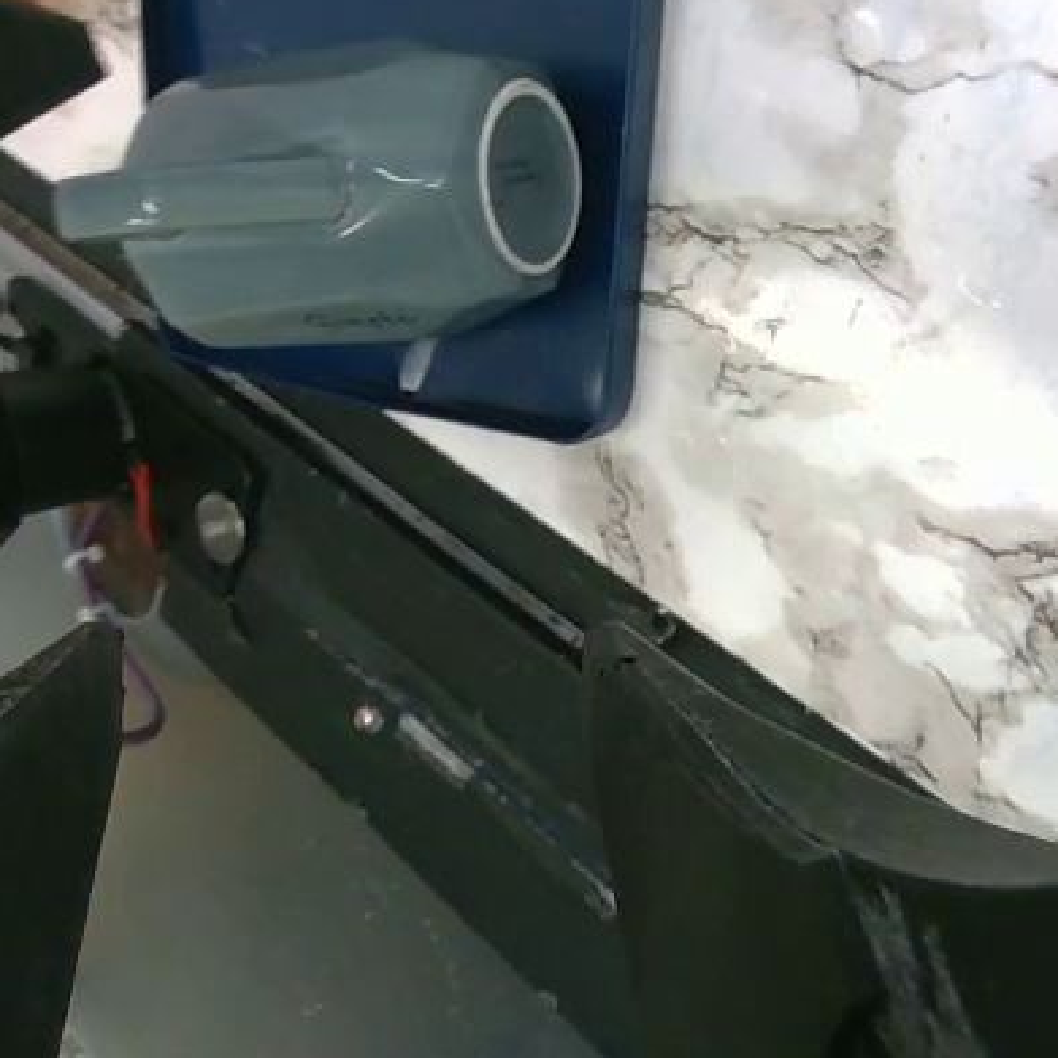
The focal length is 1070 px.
Question: Sanity check: how long is the mug @ (382, 190) really? In mm, please.
Answer: 135

Question: Across, is the mug @ (382, 190) bigger than 150 mm? Answer yes or no.
Answer: no

